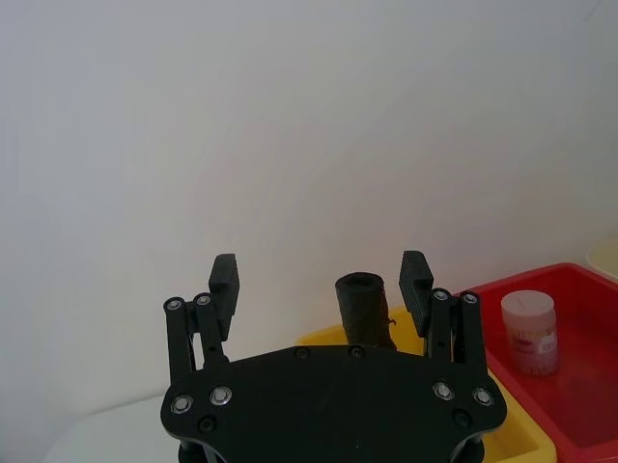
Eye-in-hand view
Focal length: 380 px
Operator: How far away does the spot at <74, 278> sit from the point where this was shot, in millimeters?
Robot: 454 mm.
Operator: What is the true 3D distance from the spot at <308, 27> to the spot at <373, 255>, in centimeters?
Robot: 28.6 cm.
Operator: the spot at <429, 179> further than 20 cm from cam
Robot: Yes.
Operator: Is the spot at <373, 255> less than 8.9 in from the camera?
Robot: No.
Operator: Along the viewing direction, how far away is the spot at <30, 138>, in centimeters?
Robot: 40.8 cm.
